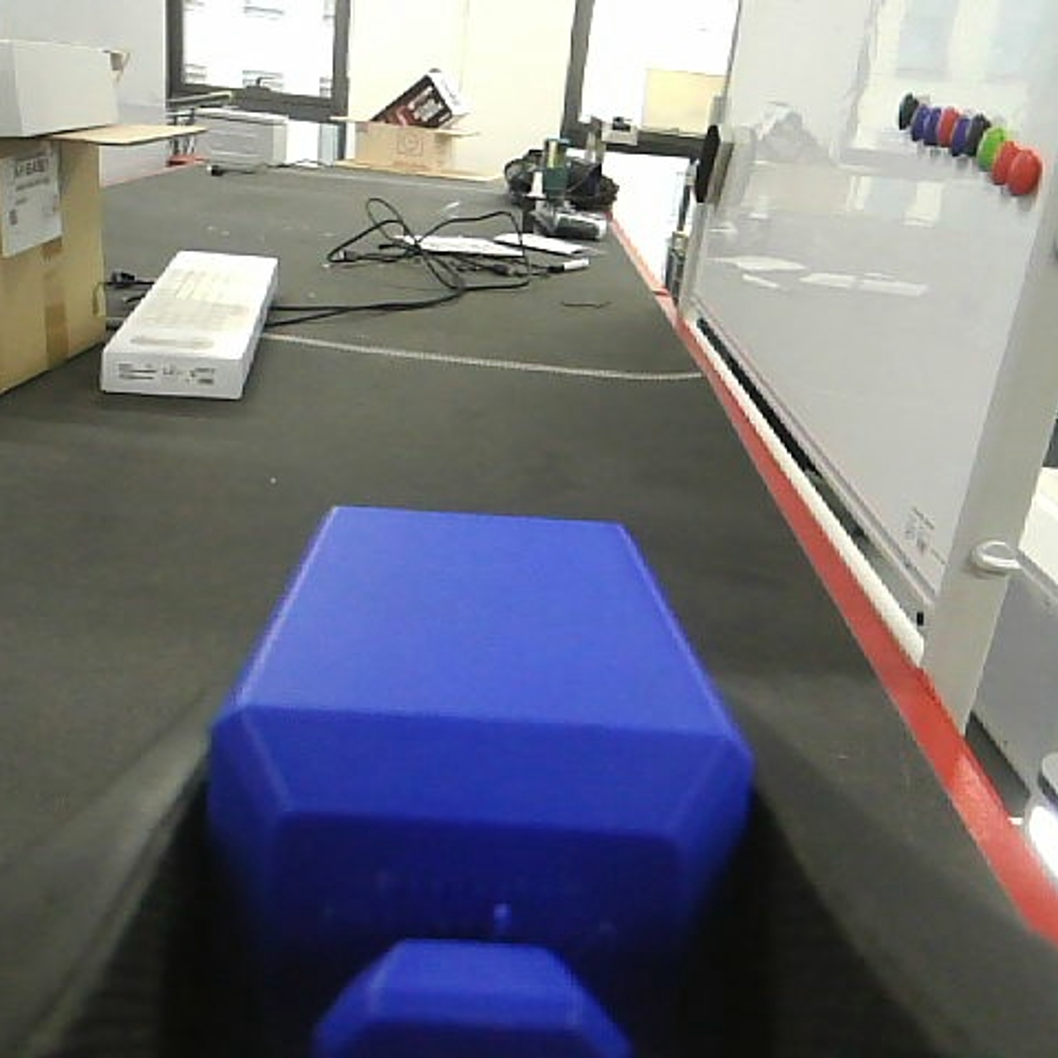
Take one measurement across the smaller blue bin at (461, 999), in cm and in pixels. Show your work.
Actual size ≈ 1.8 cm
Endpoints: (340, 999), (591, 999)
Size in the image = 591 - 340 = 251 px
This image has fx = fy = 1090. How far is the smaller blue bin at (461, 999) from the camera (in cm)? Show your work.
Distance from the camera = focal length × actual size / size in the image = 1090 × 1.8 / 251 = 7.8 cm
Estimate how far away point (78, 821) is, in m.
0.09
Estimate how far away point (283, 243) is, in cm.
207.7
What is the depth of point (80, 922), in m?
0.07
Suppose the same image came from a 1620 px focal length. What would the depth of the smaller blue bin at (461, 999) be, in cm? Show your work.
Distance from the camera = focal length × actual size / size in the image = 1620 × 1.8 / 251 = 11.6 cm
